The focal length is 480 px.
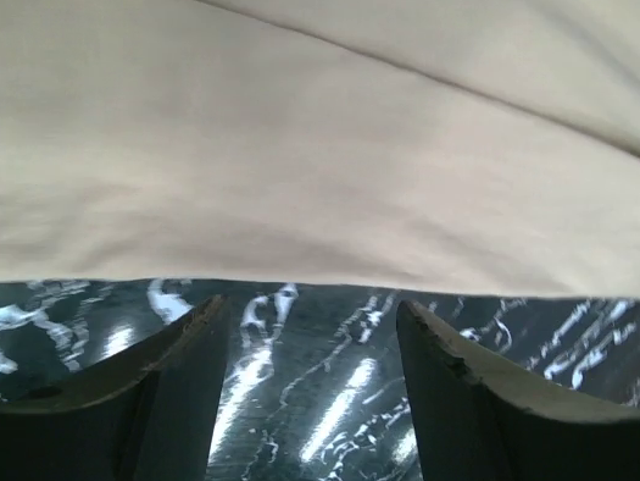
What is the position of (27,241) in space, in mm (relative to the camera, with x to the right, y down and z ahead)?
(-128, 0, 207)

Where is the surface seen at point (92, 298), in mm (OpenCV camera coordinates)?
(-113, 29, 234)

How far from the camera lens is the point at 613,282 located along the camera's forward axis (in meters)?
0.369

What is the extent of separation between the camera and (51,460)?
0.173 feet

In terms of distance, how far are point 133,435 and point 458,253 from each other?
253mm

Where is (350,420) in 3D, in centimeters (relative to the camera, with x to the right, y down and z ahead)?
(2.3, 13.8, 36.3)

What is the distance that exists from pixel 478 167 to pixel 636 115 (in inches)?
4.08

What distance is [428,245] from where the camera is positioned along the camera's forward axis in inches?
11.24

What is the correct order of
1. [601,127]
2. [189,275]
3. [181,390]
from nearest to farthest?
[181,390] → [189,275] → [601,127]

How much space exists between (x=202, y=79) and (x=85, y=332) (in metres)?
0.144

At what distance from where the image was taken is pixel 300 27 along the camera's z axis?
194 millimetres

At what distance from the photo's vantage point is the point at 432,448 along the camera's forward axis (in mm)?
108

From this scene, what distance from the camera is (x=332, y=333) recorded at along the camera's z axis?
0.303 m

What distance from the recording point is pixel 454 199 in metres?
0.271

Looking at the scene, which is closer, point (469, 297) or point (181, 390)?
point (181, 390)

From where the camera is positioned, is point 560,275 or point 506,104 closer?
point 506,104

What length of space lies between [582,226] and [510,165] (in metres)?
0.092

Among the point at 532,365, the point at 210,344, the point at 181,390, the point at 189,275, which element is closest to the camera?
the point at 181,390

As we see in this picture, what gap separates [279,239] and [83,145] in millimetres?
101

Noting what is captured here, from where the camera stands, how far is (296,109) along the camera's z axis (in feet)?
0.692

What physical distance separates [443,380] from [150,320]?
19.4 cm

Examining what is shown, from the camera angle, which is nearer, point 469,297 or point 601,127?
point 601,127

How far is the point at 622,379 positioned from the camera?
481 millimetres
